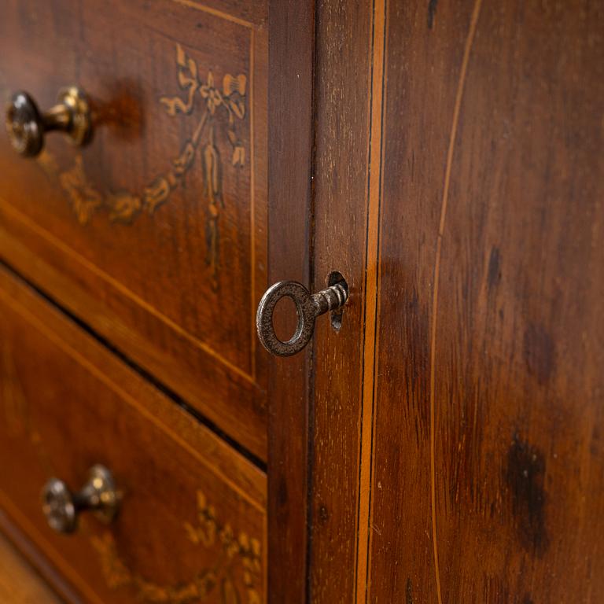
<question>Does the camera see the keyhole at x=340, y=311 from a shorter distance than the second brass knob at x=47, y=121?</question>
<answer>yes</answer>
<question>please estimate depth for the spot at x=233, y=151
Use cm. Use a full sentence.</question>
<answer>The spot at x=233, y=151 sits 56.8 centimeters from the camera.</answer>
<question>Measure the second brass knob at x=47, y=121 to the spot at x=488, y=188, straight line. Use cm. Use a full sentence.</question>
<answer>In the real scene, the second brass knob at x=47, y=121 and the spot at x=488, y=188 are separated by 26.2 centimeters, point to point.</answer>
<question>Do you think the spot at x=488, y=188 or the spot at x=44, y=91 is closer to the camera? Use a full sentence.</question>
<answer>In this photo, of the spot at x=488, y=188 and the spot at x=44, y=91, the one closer to the camera is the spot at x=488, y=188.</answer>
<question>the depth at the spot at x=477, y=82? Use cm. Use a full sentence.</question>
<answer>The distance between the lens and the spot at x=477, y=82 is 45.6 centimeters.</answer>
